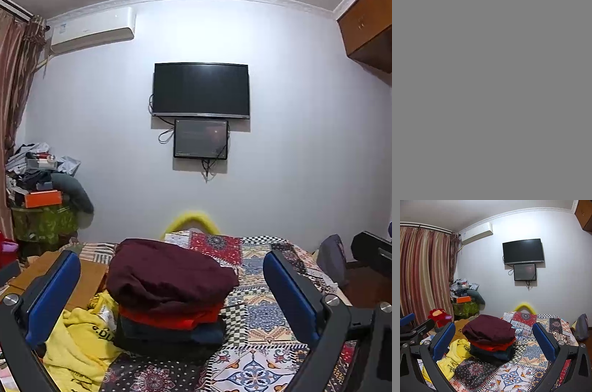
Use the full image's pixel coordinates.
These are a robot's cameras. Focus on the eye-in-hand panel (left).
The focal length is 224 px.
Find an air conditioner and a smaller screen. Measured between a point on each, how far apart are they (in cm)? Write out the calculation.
Air conditioner: pixel (92, 29), depth: about 150.5 cm
Smaller screen: pixel (200, 138), depth: about 157.8 cm
Offset in the image plane: about 138.7 cm
Depth offset = 157.8 - 150.5 = 7.3 cm
Total distance = sqrt(offset in the image plane^2 + depth offset^2) = sqrt(138.7^2 + 7.3^2) = 138.9 cm
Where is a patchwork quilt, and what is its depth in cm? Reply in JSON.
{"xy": [265, 347], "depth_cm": 39.0}
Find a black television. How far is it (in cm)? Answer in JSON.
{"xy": [201, 89], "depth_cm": 153.6}
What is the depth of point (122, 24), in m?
1.472
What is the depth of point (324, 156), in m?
1.526
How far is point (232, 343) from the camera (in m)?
0.429
